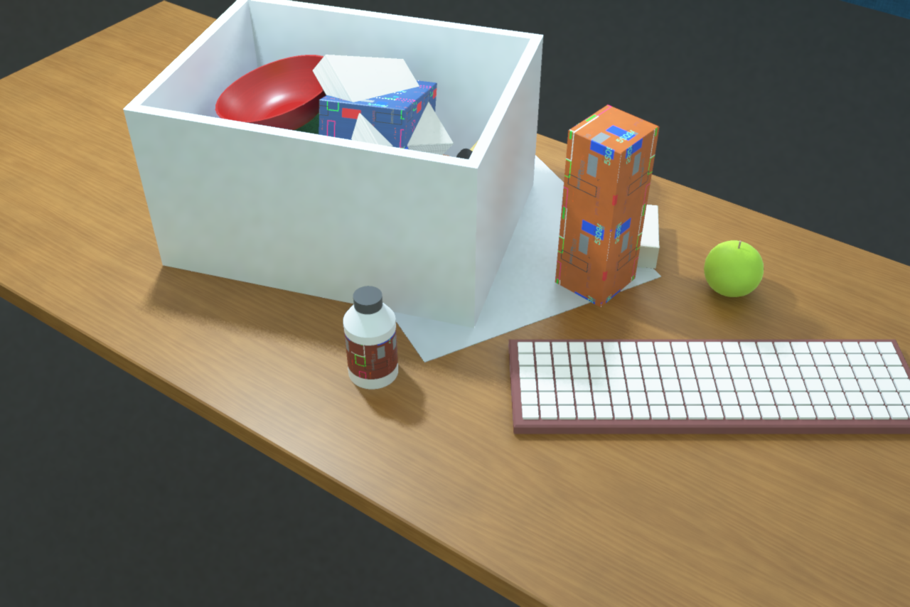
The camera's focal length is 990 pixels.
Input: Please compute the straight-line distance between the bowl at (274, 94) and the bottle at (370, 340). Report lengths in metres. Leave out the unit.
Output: 0.4
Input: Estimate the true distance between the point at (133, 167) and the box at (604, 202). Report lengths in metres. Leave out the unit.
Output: 0.7
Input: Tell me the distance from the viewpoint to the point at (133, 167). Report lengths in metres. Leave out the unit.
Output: 1.4
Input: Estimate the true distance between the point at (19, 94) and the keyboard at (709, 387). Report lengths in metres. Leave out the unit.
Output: 1.1
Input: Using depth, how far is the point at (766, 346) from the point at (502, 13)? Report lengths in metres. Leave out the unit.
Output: 2.8
